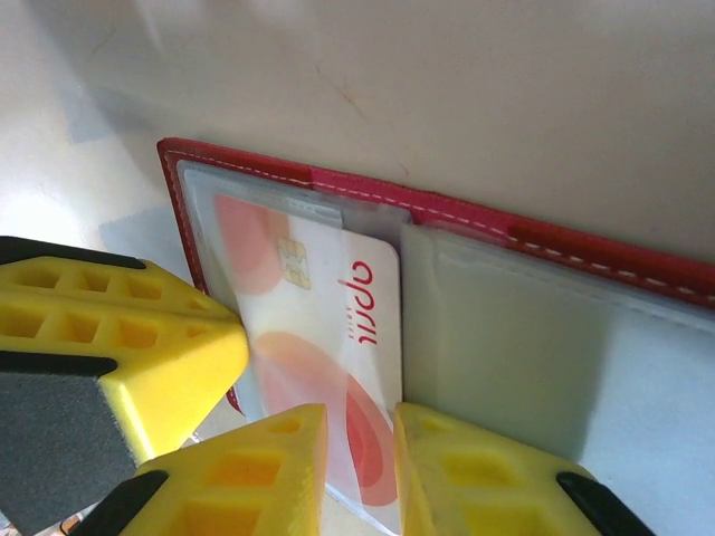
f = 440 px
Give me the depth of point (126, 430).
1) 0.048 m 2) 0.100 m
2
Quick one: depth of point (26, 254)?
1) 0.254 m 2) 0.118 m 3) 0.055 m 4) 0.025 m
2
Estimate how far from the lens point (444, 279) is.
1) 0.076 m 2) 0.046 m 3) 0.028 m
1
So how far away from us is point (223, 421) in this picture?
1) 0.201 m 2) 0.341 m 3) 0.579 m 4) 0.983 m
1
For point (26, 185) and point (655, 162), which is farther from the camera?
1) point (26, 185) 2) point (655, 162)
1
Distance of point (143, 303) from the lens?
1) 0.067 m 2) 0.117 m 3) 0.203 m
2
